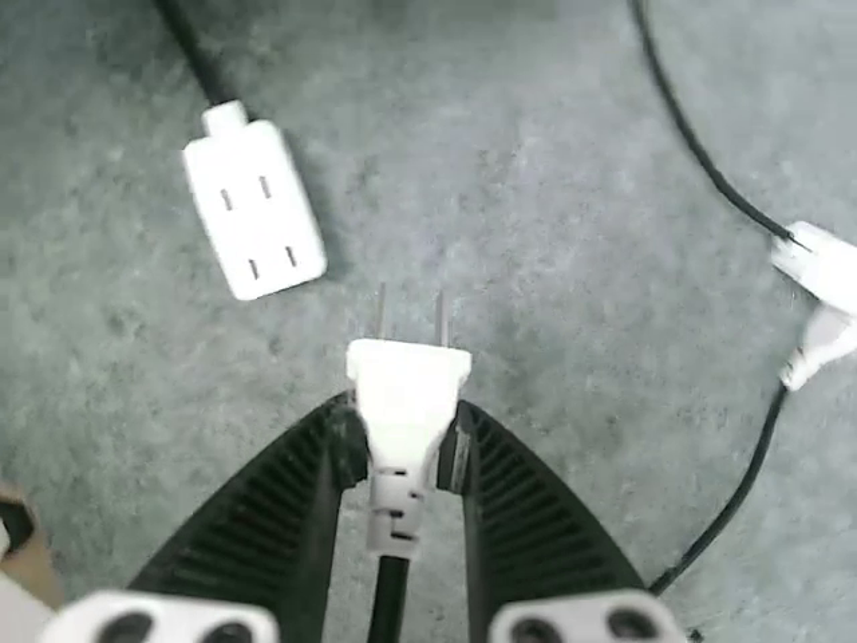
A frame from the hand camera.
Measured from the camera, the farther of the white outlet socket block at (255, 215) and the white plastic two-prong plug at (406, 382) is the white outlet socket block.
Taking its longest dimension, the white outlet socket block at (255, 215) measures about 2.3 inches.
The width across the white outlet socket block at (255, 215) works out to 1.3 inches.
